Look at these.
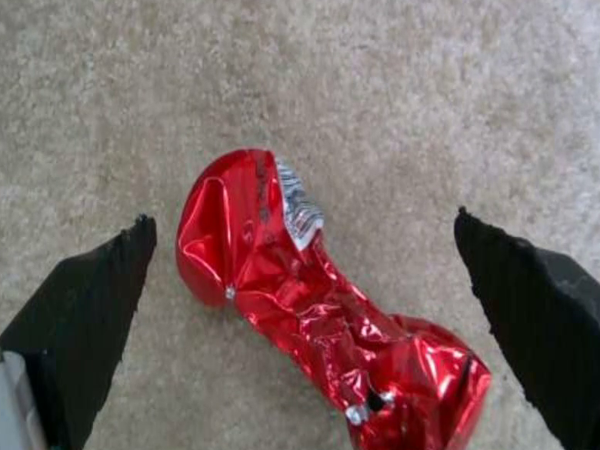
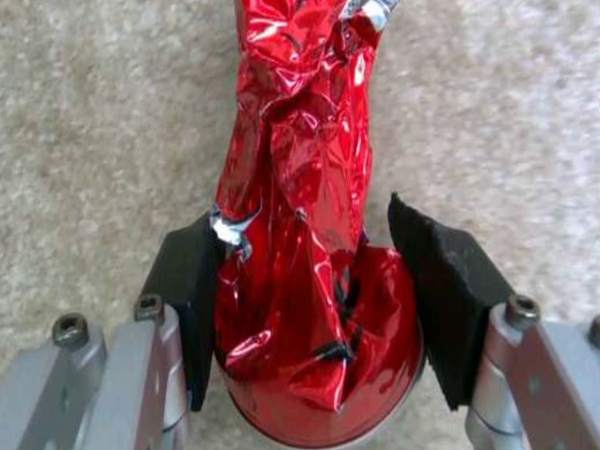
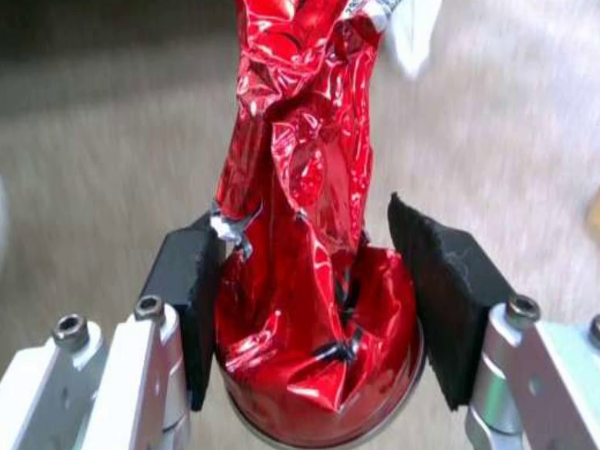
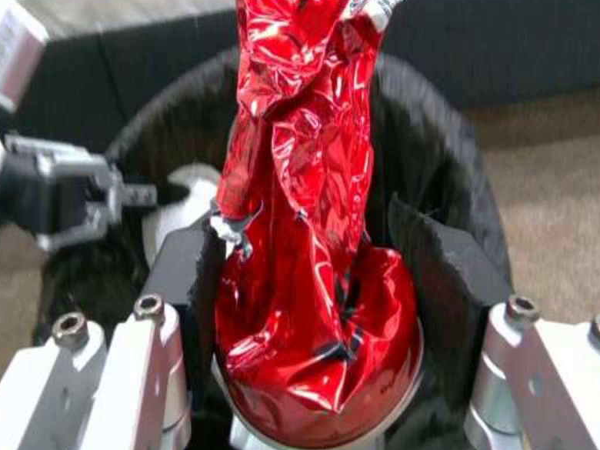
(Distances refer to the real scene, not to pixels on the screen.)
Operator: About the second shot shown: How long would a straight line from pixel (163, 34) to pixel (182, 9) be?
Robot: 0.4 inches.
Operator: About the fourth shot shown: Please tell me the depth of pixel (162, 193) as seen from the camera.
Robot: 11.1 inches.
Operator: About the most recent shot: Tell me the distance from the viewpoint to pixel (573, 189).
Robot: 28.5 inches.
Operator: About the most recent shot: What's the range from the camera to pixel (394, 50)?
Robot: 21.2 inches.
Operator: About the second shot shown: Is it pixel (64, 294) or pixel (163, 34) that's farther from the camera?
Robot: Pixel (163, 34).
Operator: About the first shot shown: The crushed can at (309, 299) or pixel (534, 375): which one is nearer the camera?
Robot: Pixel (534, 375).
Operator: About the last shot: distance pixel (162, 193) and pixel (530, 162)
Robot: 29.6 inches.
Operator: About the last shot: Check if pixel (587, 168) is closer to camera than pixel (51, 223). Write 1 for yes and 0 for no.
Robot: 0
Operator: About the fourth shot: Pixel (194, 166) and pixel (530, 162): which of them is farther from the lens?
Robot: Pixel (530, 162).
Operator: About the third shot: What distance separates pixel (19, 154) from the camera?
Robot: 21.6 inches.
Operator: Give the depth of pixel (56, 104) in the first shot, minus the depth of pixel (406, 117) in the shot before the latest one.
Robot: -23.2 inches.
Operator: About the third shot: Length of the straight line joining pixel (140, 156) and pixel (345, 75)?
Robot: 21.9 inches.
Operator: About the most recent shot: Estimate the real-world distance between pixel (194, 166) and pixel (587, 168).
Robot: 30.9 inches.
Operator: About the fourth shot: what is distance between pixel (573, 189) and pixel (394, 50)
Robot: 17.2 inches.
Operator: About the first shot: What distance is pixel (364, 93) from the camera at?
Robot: 8.0 inches.
